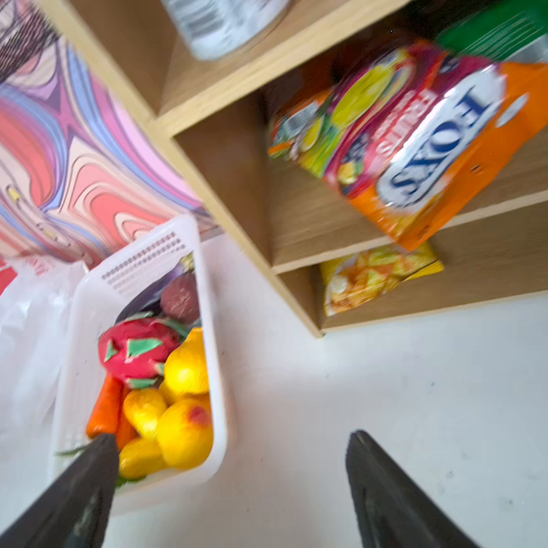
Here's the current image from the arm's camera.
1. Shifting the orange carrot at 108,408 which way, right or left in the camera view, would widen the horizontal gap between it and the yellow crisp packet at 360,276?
left
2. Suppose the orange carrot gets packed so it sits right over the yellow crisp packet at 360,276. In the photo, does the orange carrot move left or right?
right
